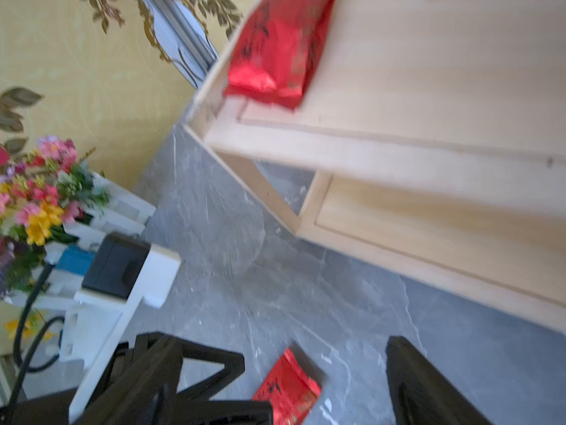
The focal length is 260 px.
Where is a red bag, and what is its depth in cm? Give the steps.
Location: (277, 52)
Edge pixels: (245, 24), (324, 43)
Size in pixels = sqrt((324 - 245)^2 + (43 - 24)^2) = 81 px
Actual size: about 5.7 cm
Depth = focal length * actual size / size in pixels = 260 * 5.7 / 81 = 18.3 cm
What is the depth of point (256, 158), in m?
0.163
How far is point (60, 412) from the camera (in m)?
0.144
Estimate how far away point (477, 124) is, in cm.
11.8
